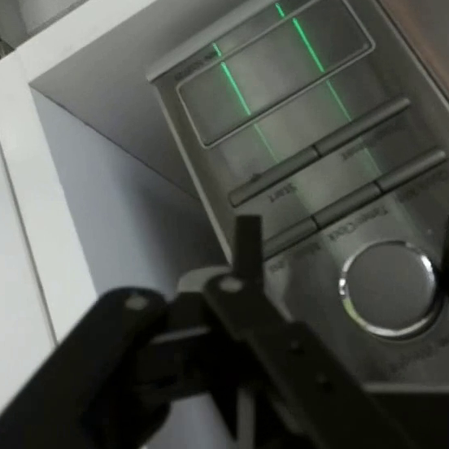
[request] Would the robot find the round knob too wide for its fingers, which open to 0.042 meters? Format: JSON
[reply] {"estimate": false}
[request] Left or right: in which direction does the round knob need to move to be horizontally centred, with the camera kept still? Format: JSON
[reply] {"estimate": "left"}
